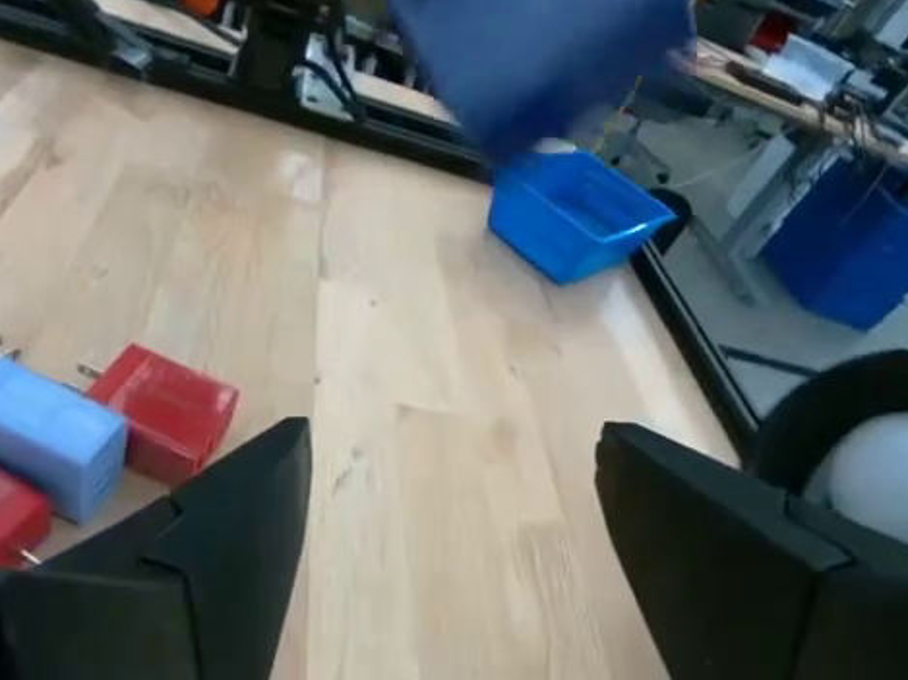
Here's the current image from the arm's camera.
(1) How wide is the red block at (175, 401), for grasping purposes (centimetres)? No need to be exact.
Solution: 6 cm
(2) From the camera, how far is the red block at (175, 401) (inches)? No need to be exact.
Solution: 11 in
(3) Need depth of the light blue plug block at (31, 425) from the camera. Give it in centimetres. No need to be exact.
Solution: 22 cm
